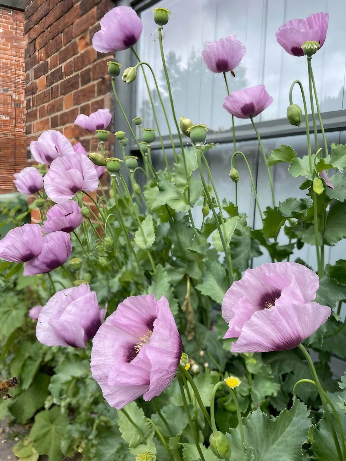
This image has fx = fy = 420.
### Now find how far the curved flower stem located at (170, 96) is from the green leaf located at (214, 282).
around 27.4cm

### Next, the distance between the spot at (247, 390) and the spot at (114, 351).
around 29.0cm

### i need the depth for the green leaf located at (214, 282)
around 63.2cm

